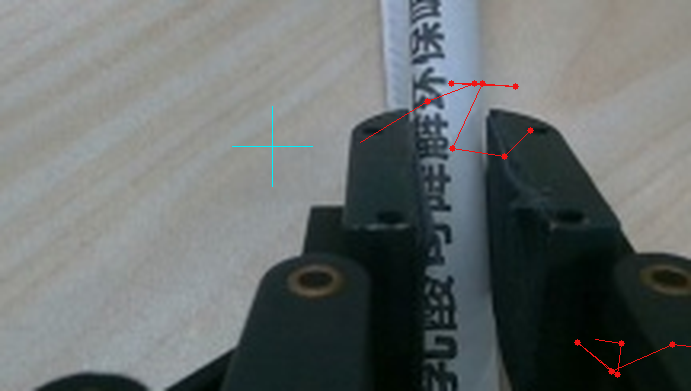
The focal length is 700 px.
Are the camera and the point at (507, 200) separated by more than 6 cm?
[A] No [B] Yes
B
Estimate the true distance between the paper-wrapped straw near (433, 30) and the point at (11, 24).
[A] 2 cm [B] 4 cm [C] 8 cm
C
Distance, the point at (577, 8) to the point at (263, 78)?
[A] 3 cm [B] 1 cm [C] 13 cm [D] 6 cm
D
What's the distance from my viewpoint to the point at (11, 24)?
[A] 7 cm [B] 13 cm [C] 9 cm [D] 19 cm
B
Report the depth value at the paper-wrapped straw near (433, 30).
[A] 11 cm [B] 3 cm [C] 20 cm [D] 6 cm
A
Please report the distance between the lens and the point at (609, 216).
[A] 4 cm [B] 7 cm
B
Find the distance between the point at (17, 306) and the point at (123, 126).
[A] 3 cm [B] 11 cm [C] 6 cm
A
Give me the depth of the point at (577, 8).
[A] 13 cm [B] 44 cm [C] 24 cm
A
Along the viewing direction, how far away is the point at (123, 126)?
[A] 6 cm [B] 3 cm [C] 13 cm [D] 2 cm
C
